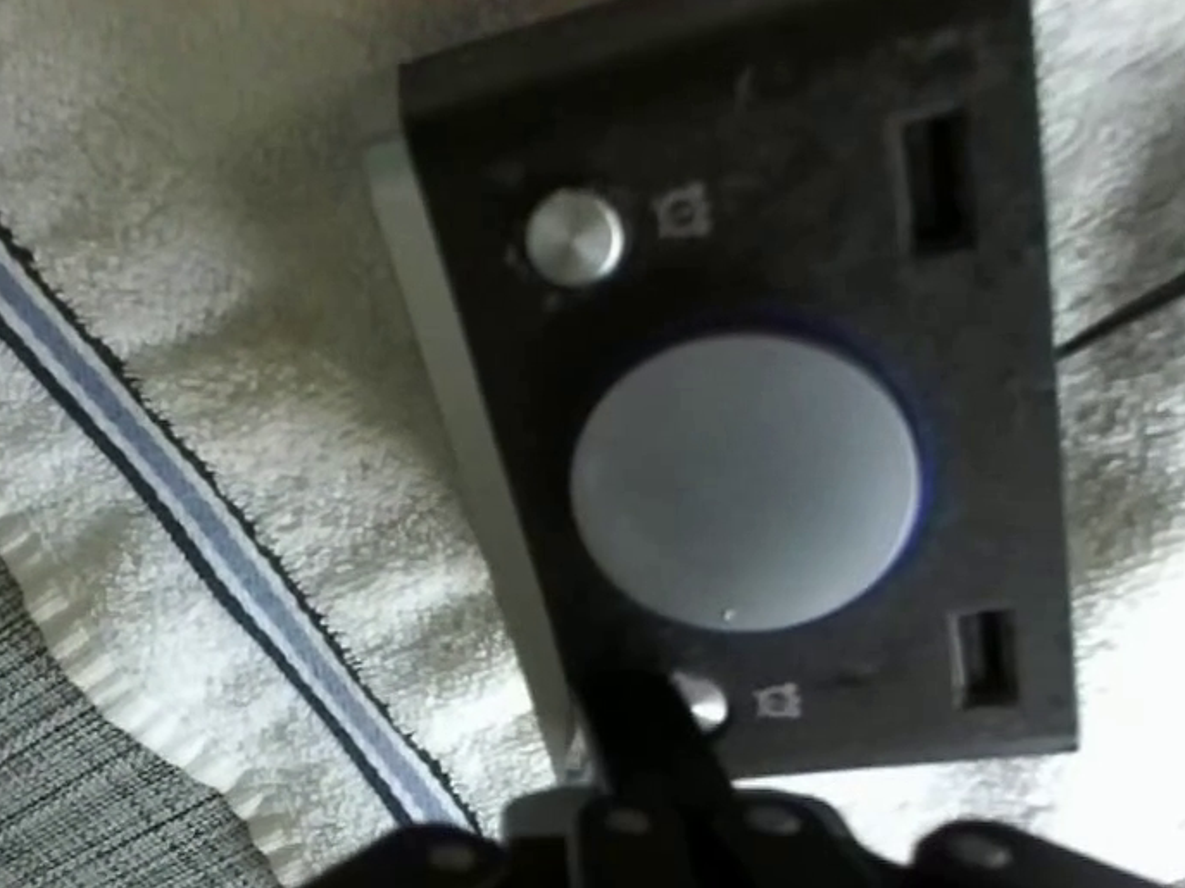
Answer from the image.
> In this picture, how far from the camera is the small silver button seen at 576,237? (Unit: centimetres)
about 13.5 cm
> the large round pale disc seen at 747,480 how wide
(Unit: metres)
about 0.039 m
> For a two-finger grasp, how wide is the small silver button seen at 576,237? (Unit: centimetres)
about 1.1 cm
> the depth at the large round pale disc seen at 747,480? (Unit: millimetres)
about 143 mm
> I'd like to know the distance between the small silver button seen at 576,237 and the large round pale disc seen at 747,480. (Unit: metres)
about 0.033 m
